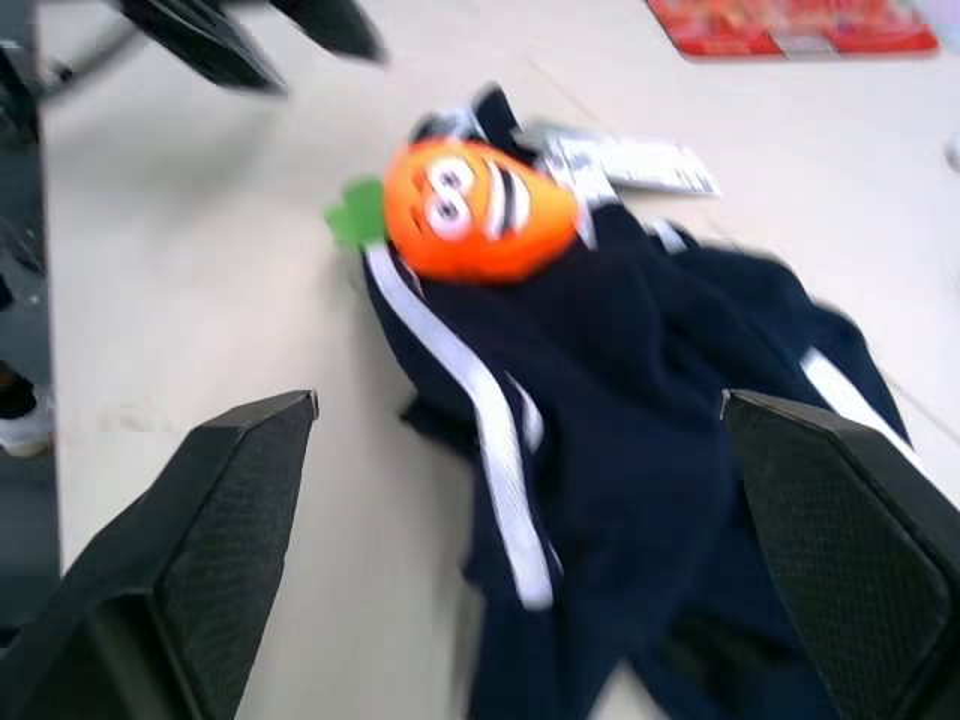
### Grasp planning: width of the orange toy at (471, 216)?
63 millimeters

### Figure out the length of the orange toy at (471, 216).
90 millimeters

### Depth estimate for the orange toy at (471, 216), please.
264 millimeters

